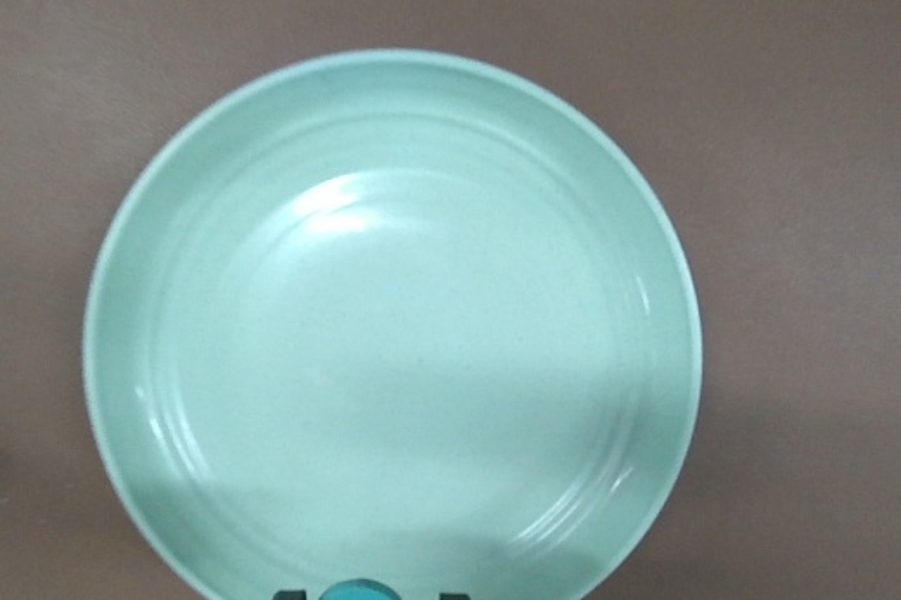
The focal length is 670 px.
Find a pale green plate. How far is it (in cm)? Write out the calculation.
Location: (393, 322)
Opposite edges: (89, 302), (697, 388)
Span in pixels = √((697 − 89)² + (388 − 302)²) = 614 px
Physical span ≈ 19.7 cm
Depth = focal length × physical span ÷ span in pixels = 670 × 19.7 ÷ 614 = 21.5 cm
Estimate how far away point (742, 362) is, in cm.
24.4
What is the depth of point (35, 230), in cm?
23.2
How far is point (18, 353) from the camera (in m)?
0.239
